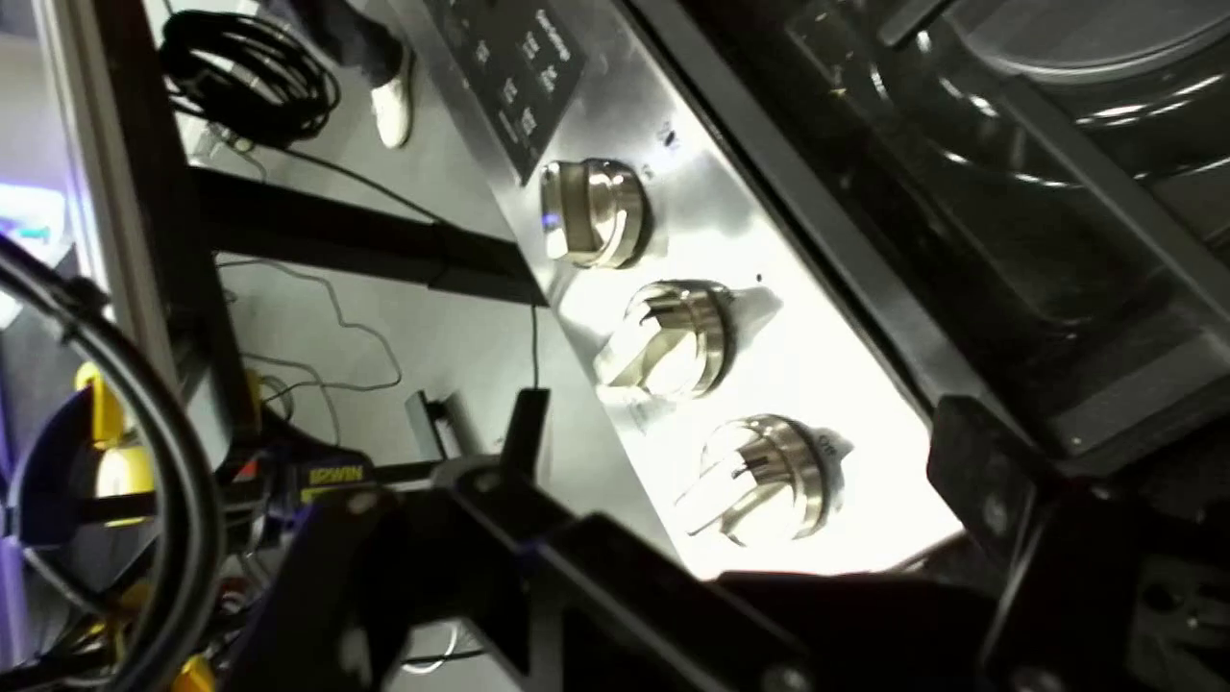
### How wide is the stove knob located at x=757, y=496 where the fingers would close on it?
48 mm

### Give me the depth of the stove knob located at x=757, y=496.
251 mm

